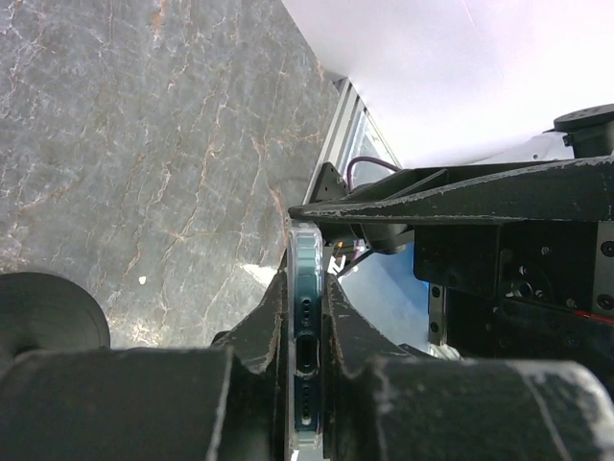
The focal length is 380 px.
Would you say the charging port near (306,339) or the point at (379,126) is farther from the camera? the point at (379,126)
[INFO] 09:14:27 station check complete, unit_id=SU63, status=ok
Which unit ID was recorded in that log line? The unit ID recorded was SU63.
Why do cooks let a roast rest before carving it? Resting helps the meat hold on to its juices so less runs out when it's carved.
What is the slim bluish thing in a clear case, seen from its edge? A smartphone
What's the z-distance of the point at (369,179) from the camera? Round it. 72 centimeters
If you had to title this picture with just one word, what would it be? Grasp
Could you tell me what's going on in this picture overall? Black gripper fingers are closed around a slim object with a bluish edge, seen end-on. Below is a grey, marble-like surface with pale and rusty veins, and a bright white surface fills the upper right. Black mechanical parts and a cable are visible on the right.
